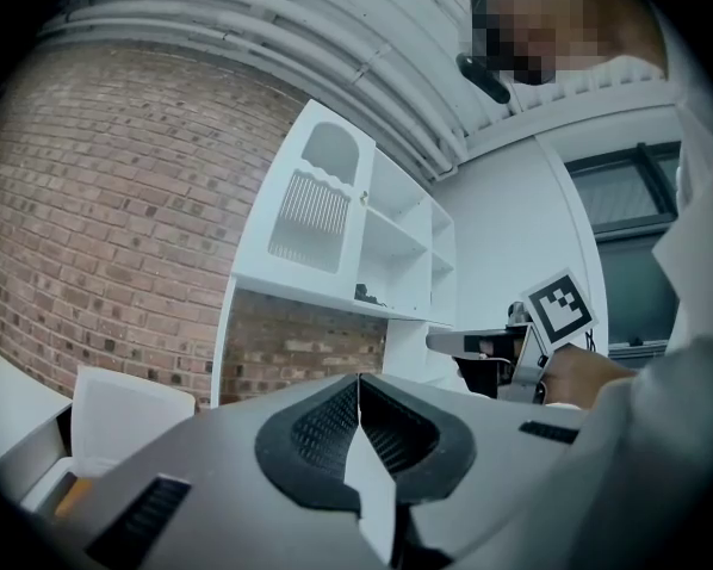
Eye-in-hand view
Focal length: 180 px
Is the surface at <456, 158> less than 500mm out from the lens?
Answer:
No.
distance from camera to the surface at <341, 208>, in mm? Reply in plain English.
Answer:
498mm, roughly.
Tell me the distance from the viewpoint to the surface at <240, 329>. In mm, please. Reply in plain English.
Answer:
I'd estimate 562mm.
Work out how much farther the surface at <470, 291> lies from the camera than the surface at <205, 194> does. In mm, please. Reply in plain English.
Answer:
The gap is 632mm.
